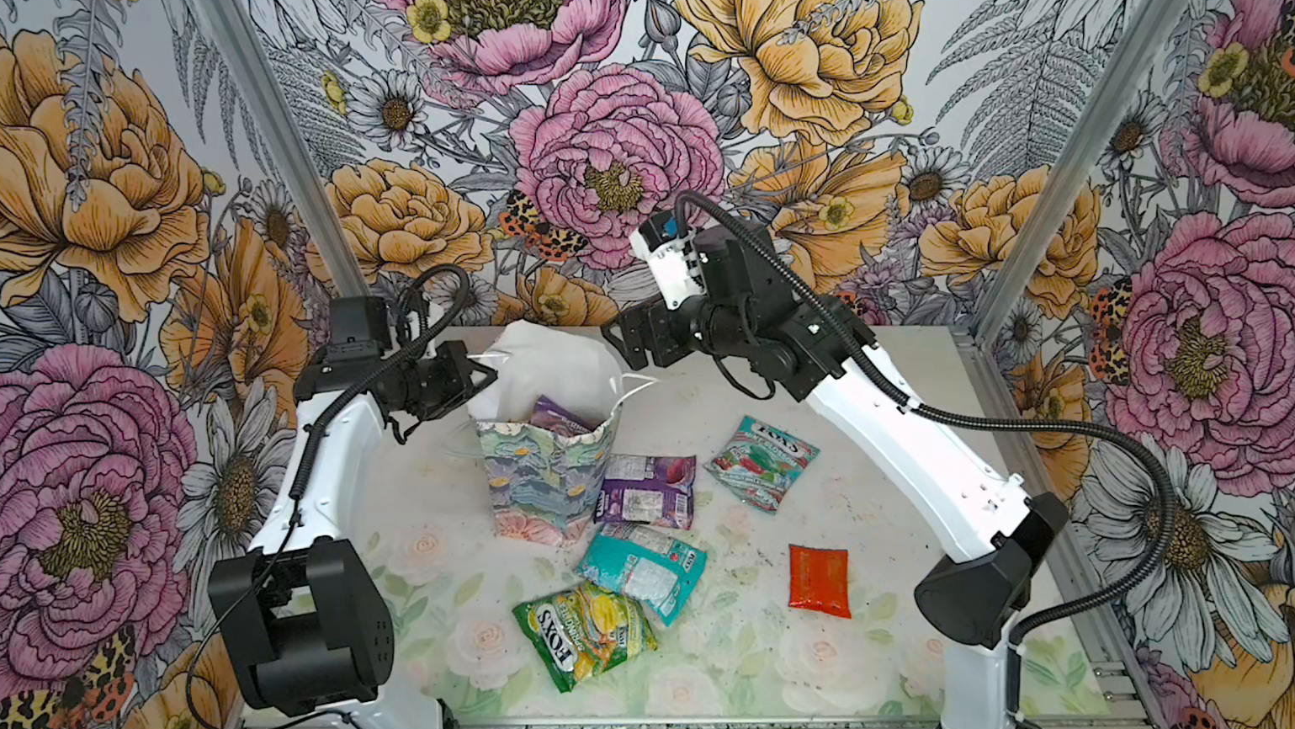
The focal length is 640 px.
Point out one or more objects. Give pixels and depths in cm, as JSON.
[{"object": "green Fox's candy packet", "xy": [590, 623], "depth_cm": 84.5}]
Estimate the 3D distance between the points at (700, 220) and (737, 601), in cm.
61.6
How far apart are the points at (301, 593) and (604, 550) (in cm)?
47.9
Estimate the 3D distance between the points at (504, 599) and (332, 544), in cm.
48.2
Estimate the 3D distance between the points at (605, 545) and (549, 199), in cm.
56.5
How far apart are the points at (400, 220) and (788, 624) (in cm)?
89.0
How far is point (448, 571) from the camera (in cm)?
92.4
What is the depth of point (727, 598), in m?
0.907
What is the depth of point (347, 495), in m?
0.517
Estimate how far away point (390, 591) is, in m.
0.911
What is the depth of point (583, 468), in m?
0.825
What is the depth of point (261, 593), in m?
0.471
